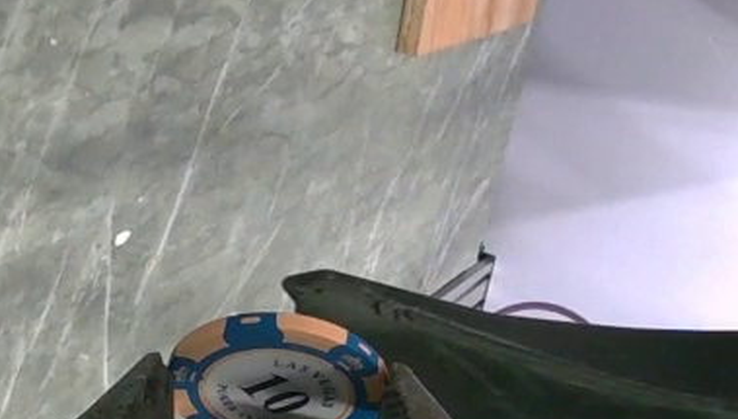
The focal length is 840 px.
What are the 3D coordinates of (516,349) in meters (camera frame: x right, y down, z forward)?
(0.030, 0.029, 0.171)

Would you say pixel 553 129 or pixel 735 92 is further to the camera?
pixel 553 129

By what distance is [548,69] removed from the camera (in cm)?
78.6

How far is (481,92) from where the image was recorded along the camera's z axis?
25.57 inches

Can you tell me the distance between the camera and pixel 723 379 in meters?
0.174

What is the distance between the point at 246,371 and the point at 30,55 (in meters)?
0.143

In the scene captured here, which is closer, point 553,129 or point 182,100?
point 182,100

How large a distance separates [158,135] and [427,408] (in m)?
0.216

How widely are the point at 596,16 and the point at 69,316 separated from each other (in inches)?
23.45

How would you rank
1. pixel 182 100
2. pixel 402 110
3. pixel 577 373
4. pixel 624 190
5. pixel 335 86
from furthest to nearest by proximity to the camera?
pixel 624 190 → pixel 402 110 → pixel 335 86 → pixel 182 100 → pixel 577 373

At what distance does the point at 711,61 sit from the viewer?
2.383ft

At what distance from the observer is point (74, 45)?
0.255 m

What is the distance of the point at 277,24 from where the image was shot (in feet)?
1.170

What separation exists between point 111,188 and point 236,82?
3.04 inches

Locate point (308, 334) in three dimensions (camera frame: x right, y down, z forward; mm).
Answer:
(-10, 21, 140)

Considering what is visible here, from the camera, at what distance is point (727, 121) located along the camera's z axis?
730mm

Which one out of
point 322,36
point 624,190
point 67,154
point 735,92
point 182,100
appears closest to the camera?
point 67,154

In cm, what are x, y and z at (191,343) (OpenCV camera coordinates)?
(-3.1, 2.3, 14.2)

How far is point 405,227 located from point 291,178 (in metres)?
0.186

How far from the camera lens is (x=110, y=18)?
10.46 inches

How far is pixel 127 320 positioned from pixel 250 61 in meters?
0.116

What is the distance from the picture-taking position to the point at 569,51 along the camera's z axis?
77.5cm
